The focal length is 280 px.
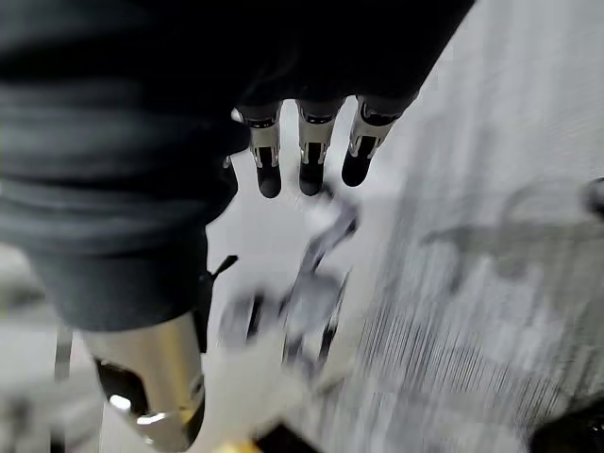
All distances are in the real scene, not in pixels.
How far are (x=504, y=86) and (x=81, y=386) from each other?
68.4 centimetres

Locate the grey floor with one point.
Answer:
[491, 283]

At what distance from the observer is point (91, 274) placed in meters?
0.06

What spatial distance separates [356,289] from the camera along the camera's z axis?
0.57 metres

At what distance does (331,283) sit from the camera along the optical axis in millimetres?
487

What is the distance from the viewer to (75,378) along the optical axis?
216mm

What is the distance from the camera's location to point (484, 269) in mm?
503

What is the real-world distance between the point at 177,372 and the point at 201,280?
0.03 meters

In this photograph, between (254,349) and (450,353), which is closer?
(254,349)

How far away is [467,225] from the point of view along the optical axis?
0.52m

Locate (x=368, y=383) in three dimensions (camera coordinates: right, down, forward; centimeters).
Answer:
(16.9, 32.8, 63.6)

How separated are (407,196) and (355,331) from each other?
0.31 metres

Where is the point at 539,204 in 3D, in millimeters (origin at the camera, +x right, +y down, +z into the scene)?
(396, -53, 453)

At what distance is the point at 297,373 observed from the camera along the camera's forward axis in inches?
18.98

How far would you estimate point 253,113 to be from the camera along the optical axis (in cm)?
11.5

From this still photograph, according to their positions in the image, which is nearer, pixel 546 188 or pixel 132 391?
pixel 132 391

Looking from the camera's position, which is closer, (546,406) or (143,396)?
(143,396)

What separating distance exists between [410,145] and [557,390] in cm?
48.4
